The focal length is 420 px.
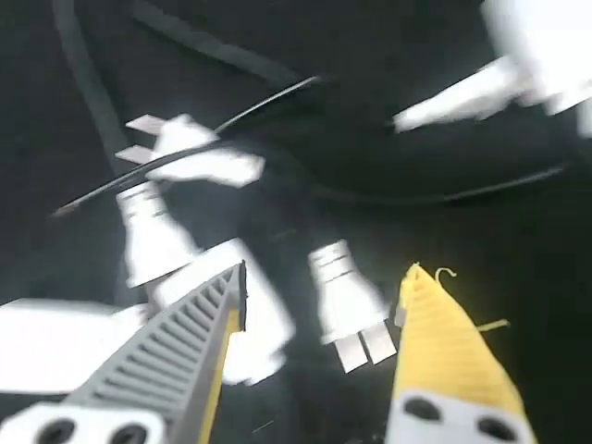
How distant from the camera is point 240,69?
0.180m

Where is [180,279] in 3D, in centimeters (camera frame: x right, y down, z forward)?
(-4.5, 2.8, 18.3)

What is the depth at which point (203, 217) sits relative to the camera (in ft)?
0.599

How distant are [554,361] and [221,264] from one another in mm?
154

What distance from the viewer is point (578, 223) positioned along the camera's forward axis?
18.5 cm

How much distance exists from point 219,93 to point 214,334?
0.374 feet

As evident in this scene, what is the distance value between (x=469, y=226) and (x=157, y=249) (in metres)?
0.136

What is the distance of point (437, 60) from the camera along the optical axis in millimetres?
180

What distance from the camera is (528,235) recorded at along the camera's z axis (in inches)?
7.29

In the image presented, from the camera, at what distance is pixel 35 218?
0.183m

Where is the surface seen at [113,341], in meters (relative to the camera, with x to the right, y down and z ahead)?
(-0.074, 0.054, 0.182)

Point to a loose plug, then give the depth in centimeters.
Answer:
(347, 310), 18.5 centimeters

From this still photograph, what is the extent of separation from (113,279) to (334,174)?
10.6cm

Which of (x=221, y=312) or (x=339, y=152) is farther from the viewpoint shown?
(x=339, y=152)

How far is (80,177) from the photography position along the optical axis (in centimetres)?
18.2

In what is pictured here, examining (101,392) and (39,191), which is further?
(39,191)

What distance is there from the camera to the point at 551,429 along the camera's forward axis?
18.9 cm

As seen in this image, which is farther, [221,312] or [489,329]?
[489,329]
